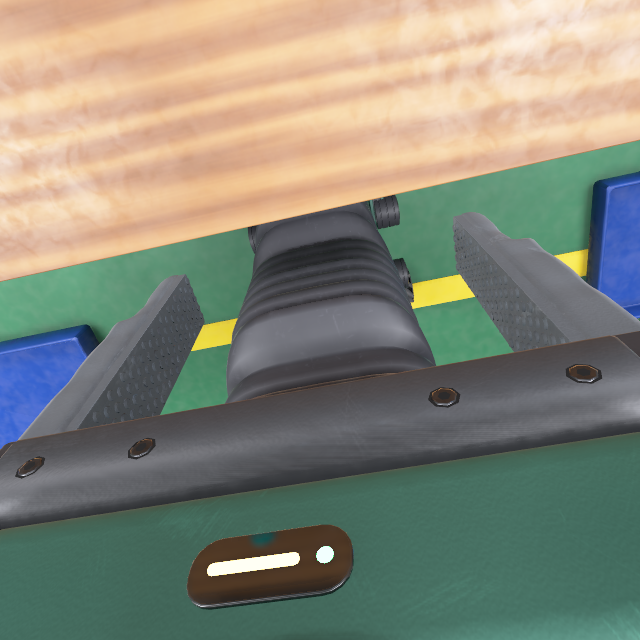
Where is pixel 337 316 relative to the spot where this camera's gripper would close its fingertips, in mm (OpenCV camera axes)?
(23, 15, 412)

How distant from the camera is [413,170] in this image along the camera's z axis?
555 mm

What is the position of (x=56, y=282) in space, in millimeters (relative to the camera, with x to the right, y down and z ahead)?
(-940, -134, 1566)

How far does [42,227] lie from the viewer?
0.593 meters

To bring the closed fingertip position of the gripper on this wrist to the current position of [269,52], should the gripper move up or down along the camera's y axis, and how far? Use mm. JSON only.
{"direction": "up", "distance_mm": 280}

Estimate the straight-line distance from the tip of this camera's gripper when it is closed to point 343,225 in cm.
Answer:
64.8

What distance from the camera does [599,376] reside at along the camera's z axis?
6.4cm

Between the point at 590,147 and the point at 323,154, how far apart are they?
1.080 ft

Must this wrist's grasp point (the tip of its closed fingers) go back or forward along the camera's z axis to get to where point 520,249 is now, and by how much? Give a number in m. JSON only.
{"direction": "back", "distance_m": 0.053}

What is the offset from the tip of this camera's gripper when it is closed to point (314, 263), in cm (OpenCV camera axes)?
(-1.0, -7.5, 55.3)

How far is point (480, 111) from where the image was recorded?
521mm

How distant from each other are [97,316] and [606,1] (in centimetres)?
165.8

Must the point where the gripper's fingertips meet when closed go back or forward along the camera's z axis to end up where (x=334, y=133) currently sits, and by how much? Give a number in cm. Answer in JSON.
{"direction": "forward", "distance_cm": 34.9}

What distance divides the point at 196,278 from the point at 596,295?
1.545m

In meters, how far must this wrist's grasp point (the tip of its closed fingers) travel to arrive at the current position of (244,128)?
0.417

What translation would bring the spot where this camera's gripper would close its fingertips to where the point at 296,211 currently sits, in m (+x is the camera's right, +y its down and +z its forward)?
(-0.032, -0.124, 0.396)

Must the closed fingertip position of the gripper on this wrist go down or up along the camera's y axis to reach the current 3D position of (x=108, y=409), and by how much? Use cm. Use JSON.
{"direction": "down", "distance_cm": 4.4}

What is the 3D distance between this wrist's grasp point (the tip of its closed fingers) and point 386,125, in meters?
0.414

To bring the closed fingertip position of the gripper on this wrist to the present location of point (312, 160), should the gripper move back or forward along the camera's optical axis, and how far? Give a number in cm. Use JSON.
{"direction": "forward", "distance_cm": 36.5}

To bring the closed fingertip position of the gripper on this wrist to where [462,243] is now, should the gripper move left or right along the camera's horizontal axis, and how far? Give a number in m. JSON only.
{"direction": "right", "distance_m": 0.052}
